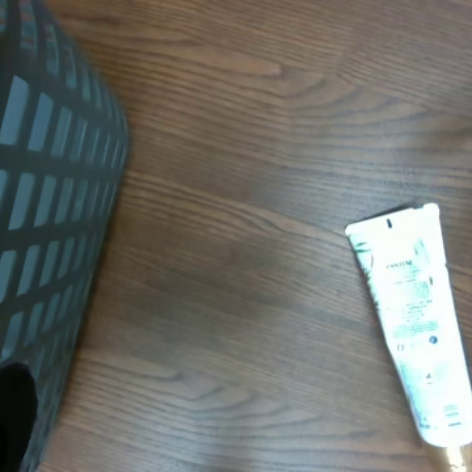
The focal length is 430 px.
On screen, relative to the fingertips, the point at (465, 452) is lower.
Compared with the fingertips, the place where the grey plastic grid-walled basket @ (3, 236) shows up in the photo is higher.
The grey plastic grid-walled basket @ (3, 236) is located 0.14m from the end effector's fingertips.
